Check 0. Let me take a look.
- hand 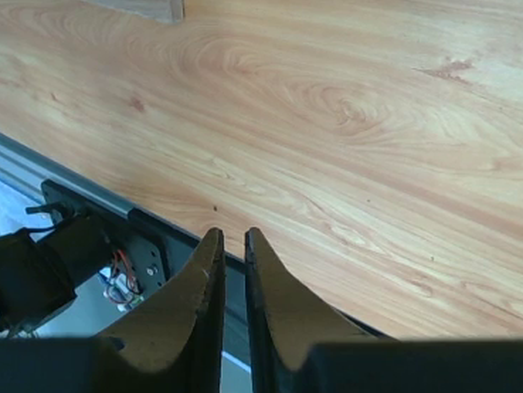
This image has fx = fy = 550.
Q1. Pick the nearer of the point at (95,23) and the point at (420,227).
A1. the point at (420,227)

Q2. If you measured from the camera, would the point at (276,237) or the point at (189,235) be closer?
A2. the point at (276,237)

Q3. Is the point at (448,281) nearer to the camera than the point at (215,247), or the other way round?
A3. the point at (215,247)

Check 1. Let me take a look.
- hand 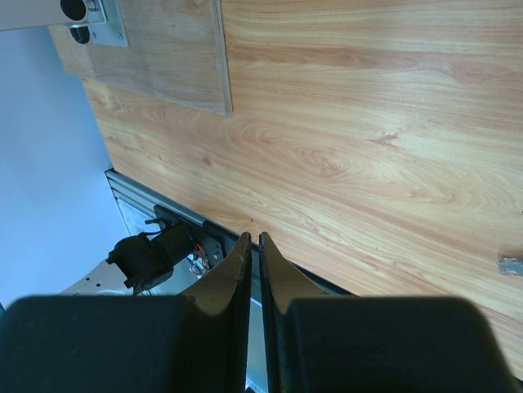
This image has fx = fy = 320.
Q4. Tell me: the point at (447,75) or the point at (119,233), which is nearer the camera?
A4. the point at (447,75)

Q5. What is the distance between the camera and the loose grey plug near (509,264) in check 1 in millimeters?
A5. 238 mm

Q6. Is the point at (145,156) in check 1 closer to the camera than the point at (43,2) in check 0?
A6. no

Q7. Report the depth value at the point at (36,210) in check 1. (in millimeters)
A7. 681 mm

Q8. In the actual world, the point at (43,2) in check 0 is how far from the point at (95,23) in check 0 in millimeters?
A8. 71 mm

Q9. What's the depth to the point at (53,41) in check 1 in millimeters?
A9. 604 mm

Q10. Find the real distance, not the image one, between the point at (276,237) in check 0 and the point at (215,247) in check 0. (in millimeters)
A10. 293 mm

